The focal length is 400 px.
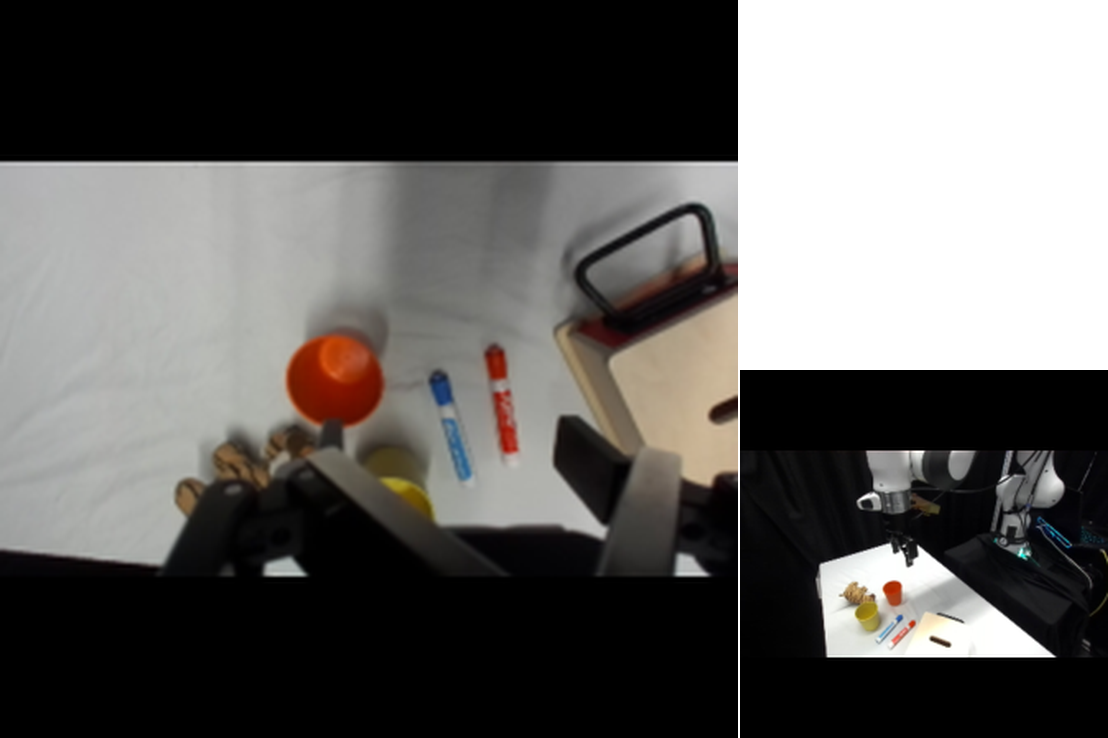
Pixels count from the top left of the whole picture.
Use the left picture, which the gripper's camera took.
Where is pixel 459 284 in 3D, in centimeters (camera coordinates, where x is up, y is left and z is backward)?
(8.2, -8.2, -36.6)

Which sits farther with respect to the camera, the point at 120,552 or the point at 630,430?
the point at 120,552

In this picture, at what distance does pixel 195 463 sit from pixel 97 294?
193 millimetres

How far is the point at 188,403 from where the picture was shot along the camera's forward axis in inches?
16.09

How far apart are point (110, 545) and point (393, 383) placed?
38.0cm

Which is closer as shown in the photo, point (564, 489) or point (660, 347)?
point (660, 347)

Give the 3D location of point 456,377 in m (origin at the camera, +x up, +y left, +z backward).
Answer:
(-0.003, -0.084, -0.388)

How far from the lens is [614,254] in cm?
35.2

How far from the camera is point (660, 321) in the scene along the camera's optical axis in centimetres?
30.0

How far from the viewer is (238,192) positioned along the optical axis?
35.4 cm

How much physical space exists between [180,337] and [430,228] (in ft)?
0.854

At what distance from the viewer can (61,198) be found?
363 mm

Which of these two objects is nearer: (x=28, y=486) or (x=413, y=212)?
(x=413, y=212)

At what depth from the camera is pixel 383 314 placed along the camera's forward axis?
376mm

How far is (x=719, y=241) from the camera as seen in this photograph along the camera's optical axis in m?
0.346

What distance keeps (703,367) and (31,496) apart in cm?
64.8

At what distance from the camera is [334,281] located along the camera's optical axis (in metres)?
0.370
